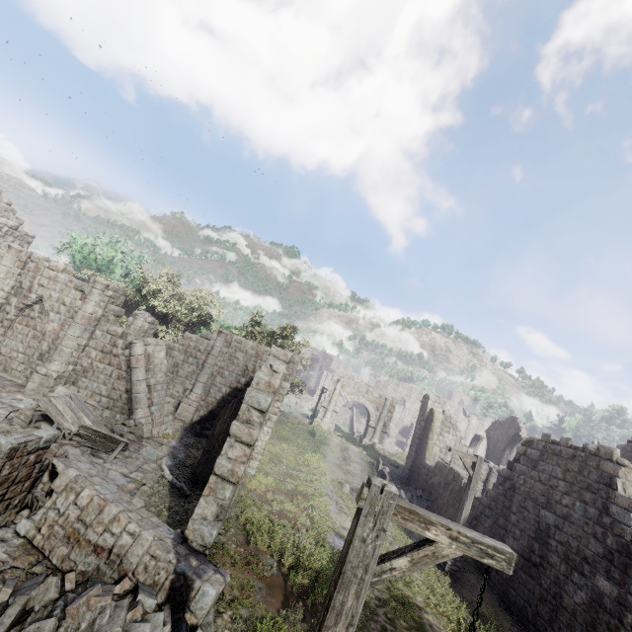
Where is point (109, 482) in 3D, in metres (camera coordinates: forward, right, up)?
(7.93, -5.19, -4.18)

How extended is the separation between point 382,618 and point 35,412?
13365 millimetres

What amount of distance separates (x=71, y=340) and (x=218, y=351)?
7.74m

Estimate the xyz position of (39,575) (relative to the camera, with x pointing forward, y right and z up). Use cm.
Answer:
(609, -534, -500)

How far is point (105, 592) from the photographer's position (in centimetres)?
562

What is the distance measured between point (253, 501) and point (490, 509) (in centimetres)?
1125

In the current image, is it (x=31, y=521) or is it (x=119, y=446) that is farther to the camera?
(x=119, y=446)

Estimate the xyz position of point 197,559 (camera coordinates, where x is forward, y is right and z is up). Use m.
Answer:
(7.13, -2.66, -5.49)

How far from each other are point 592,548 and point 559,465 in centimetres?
284

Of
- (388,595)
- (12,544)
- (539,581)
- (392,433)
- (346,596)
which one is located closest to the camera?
(346,596)

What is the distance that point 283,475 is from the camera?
16438 mm

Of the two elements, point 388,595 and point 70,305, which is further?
point 70,305

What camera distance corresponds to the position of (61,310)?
1594 cm

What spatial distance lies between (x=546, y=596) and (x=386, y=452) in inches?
985

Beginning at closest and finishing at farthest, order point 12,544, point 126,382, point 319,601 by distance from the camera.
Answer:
point 12,544
point 319,601
point 126,382

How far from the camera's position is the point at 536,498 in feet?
42.1

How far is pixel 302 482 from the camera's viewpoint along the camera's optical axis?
1638 centimetres

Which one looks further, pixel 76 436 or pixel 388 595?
pixel 76 436

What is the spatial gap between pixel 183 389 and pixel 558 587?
19958 mm

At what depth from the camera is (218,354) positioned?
2067 cm

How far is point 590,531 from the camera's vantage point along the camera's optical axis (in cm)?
1040

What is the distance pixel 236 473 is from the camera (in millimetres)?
8273

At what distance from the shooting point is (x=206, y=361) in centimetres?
2036
